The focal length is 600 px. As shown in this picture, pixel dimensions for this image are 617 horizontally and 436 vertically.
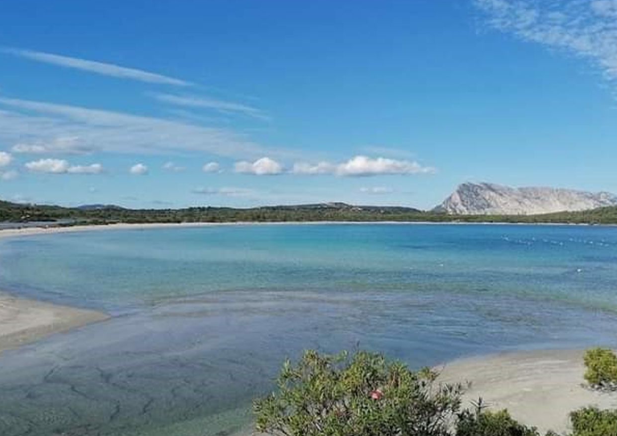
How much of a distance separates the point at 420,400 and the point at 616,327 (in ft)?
81.0

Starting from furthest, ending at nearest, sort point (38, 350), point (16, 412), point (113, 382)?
point (38, 350) > point (113, 382) > point (16, 412)

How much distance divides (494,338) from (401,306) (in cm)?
820

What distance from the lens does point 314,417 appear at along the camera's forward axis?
21.1ft

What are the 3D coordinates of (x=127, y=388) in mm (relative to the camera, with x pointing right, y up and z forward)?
(-5038, -4750, 16696)

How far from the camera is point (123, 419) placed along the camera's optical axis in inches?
564

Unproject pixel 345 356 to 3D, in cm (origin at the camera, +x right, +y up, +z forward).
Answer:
(45, -171, 748)

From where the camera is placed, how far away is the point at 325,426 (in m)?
6.12

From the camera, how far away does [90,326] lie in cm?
2526

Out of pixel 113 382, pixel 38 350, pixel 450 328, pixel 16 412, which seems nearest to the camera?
pixel 16 412

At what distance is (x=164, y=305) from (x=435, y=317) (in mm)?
13718

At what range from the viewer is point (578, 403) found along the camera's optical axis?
15337mm

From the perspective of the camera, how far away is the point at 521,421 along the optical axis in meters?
14.0

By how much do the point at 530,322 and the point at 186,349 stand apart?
16.3 metres

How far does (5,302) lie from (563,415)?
26.7m

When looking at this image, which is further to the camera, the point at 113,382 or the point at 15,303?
the point at 15,303

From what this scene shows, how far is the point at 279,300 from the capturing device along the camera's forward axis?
33927 mm

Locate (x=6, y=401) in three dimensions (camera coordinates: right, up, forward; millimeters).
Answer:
(-7692, -4680, 15214)

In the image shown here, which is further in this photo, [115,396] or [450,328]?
[450,328]

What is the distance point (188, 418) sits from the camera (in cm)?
1448

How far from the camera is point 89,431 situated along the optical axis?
44.3 feet

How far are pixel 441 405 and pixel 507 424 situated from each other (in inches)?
113

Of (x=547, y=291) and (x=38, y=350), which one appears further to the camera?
(x=547, y=291)
